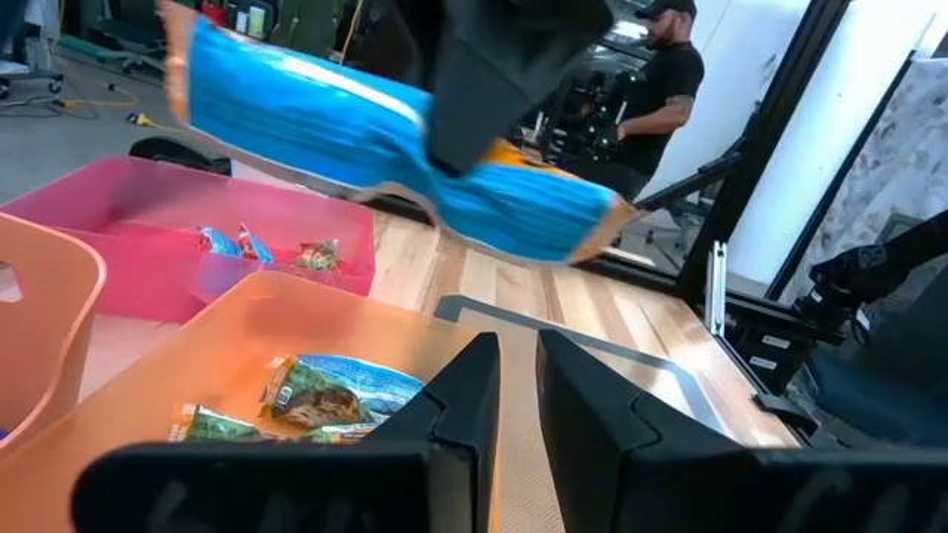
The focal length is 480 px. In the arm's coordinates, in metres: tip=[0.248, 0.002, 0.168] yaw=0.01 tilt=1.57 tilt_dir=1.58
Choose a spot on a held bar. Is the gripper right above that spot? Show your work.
Held bar: pixel (372, 125)
Spot straight below the gripper: below the image
Offset right in the image: about -0.048 m
Offset up in the image: about 0.022 m
Image right, in the arm's axes = (cos(yaw), sin(yaw)) = (cos(0.01), sin(0.01)) = (1.000, 0.010)
Image up, in the arm's axes = (-sin(yaw), cos(yaw)) = (-0.010, 1.000)
Move = offset right * image right + offset up * image up = -0.048 * (1.000, 0.010) + 0.022 * (-0.010, 1.000) = (-0.048, 0.022) m
New position = tip + move = (0.248, 0.002) + (-0.048, 0.022) = (0.200, 0.024) m
Length of the move = sqrt((-0.048)^2 + 0.022^2) = 0.053 m
Lined up (within 0.02 m)? 0.053 >= 0.02, so no
